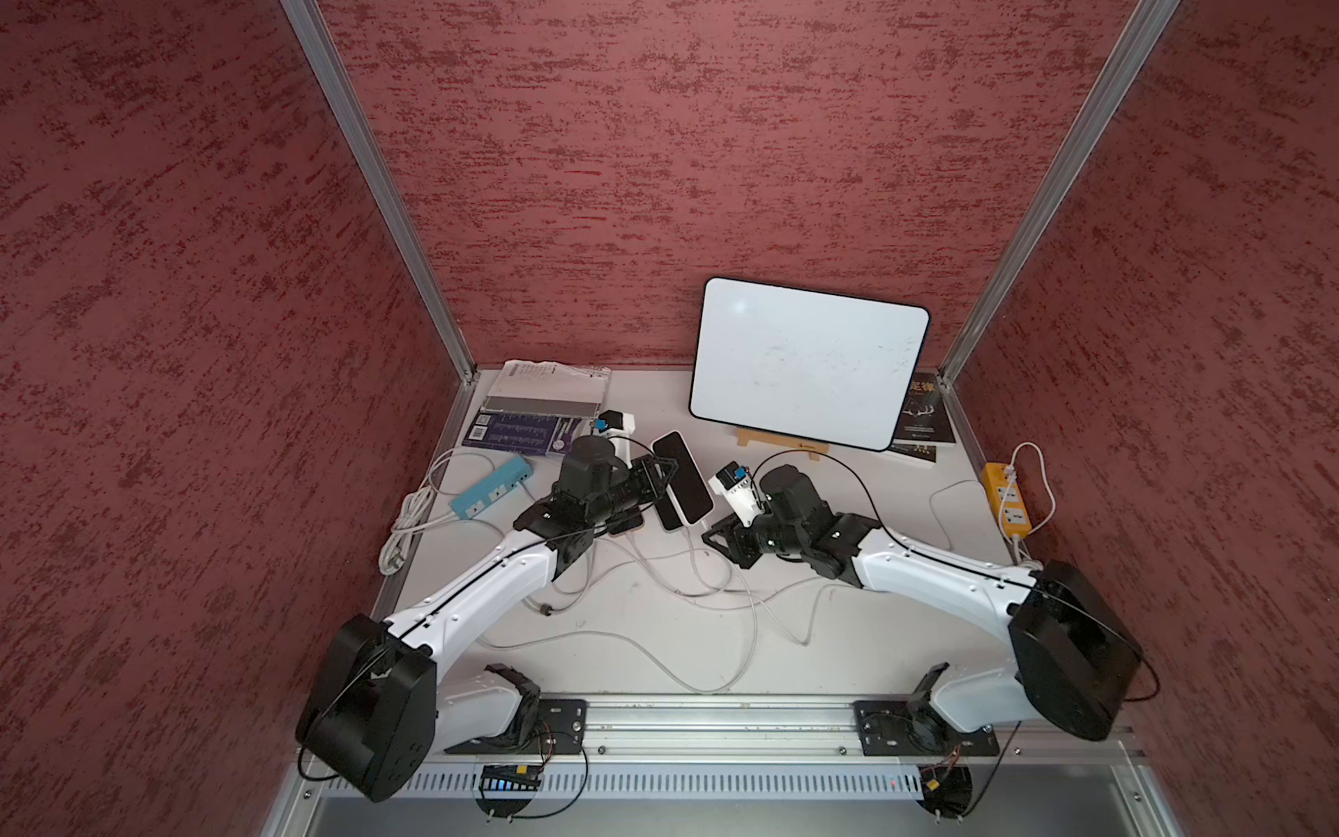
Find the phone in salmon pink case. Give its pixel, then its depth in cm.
(624, 523), 95.8 cm
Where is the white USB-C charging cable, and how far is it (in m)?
(750, 663), 0.799 m
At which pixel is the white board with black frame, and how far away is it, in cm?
(840, 370), 96.9 cm
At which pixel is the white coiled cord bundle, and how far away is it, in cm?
(389, 559), 91.8 cm
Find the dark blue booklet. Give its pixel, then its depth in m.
(540, 433), 1.069 m
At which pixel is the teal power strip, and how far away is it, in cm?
(466, 505), 95.1 cm
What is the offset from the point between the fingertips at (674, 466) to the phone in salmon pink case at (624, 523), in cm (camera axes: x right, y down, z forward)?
-9.7, 12.2, 13.8
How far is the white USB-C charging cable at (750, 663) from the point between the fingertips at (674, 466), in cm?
33.3
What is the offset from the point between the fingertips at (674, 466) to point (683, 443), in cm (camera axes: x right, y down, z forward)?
1.5, -3.6, 2.4
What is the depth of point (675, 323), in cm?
116.2
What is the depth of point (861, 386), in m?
0.965
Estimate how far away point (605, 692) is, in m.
0.787
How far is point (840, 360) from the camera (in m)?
0.966
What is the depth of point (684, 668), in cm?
80.8
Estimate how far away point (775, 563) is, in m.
0.752
